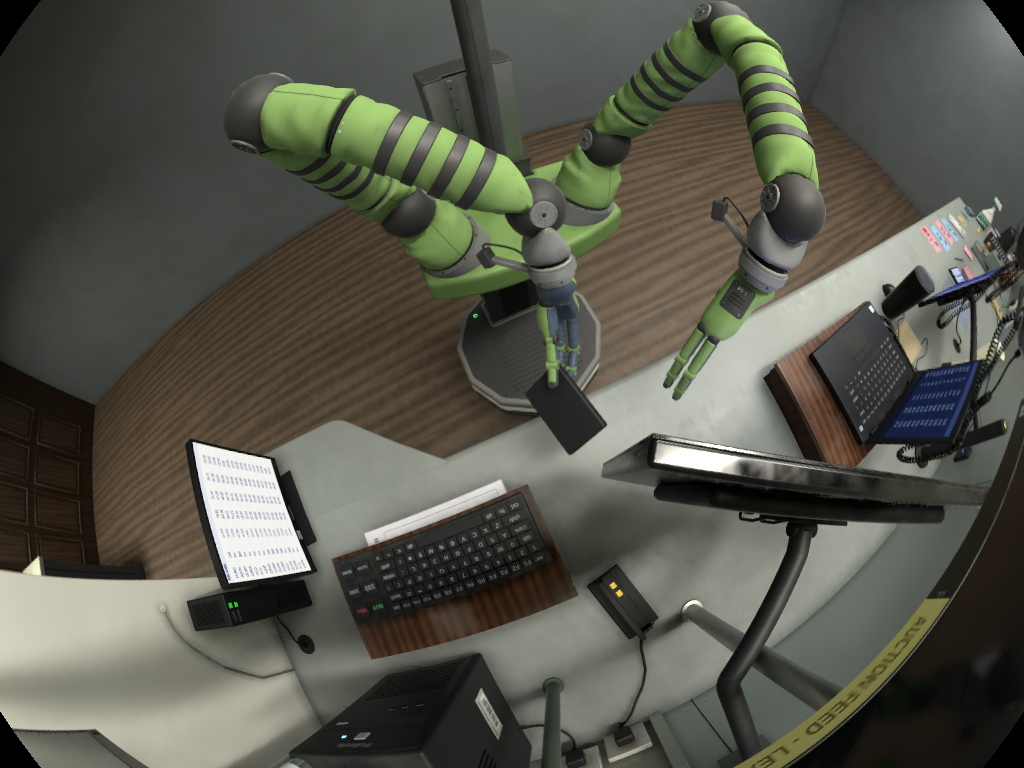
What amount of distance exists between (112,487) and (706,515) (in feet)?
14.478

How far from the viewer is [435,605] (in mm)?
543

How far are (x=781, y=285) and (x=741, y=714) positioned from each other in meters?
0.524

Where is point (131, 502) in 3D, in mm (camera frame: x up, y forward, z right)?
(-1015, 1791, -3260)

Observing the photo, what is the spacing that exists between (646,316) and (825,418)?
1.316 meters

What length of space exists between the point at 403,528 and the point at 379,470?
13.5 cm

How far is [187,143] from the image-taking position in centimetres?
125.9

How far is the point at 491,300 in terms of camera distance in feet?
4.617

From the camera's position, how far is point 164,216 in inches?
60.48

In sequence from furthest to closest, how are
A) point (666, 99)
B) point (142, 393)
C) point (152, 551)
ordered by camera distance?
point (142, 393)
point (152, 551)
point (666, 99)

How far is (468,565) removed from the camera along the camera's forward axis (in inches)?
21.42

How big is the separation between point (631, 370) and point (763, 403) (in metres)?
1.063

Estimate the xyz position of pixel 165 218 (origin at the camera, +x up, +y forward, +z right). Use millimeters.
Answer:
(1162, 1553, -2433)

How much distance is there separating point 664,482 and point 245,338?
8.904ft

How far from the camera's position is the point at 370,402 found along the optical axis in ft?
5.961

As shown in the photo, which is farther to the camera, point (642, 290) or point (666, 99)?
point (642, 290)

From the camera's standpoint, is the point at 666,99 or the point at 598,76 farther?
the point at 598,76

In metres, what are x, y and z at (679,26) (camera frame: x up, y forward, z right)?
(2.851, 1.692, 1.336)

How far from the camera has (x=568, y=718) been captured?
499 mm

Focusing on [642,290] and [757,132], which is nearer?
[757,132]

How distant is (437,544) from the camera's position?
56.0 cm

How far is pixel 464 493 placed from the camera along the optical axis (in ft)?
2.223

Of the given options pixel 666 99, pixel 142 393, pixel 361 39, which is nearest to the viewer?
pixel 666 99
